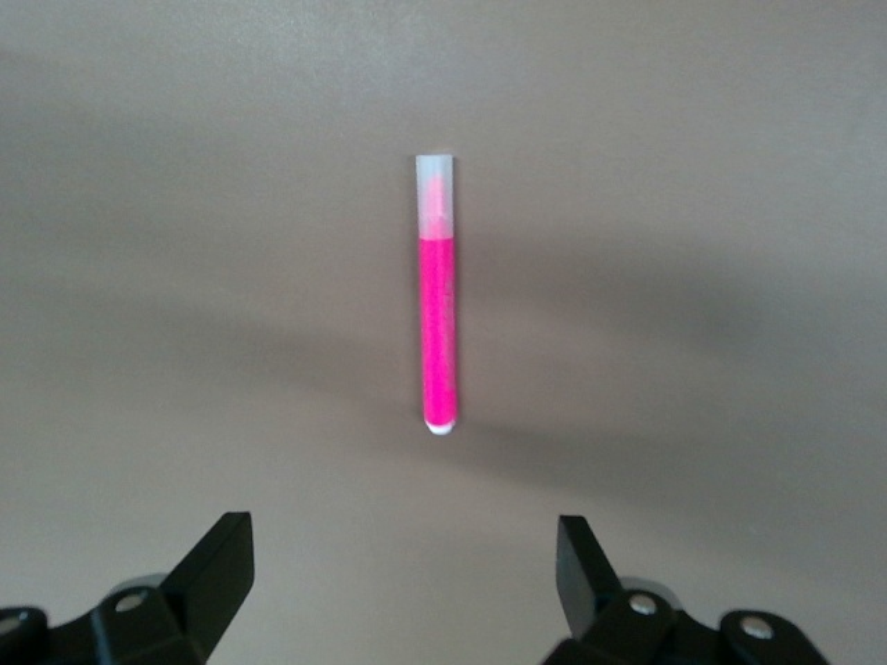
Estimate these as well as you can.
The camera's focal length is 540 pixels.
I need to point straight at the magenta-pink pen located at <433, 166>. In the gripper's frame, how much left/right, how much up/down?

6mm to the right and 122mm up

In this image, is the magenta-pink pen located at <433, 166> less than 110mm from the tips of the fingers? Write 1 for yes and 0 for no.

0

